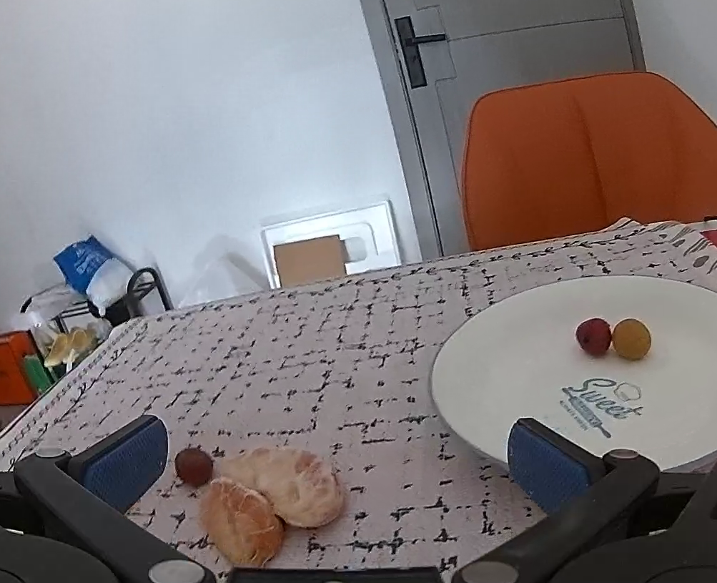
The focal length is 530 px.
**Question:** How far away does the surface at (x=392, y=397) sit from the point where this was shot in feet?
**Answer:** roughly 1.2 ft

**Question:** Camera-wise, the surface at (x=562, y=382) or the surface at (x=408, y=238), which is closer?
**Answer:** the surface at (x=562, y=382)

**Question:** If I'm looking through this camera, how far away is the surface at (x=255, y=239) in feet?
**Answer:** roughly 6.2 ft

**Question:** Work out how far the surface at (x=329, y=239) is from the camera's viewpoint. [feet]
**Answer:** roughly 5.9 ft

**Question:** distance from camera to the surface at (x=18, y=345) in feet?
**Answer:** roughly 6.6 ft

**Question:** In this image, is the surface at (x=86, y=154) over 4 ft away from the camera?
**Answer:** yes

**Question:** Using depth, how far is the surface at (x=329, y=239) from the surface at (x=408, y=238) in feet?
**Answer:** roughly 0.9 ft

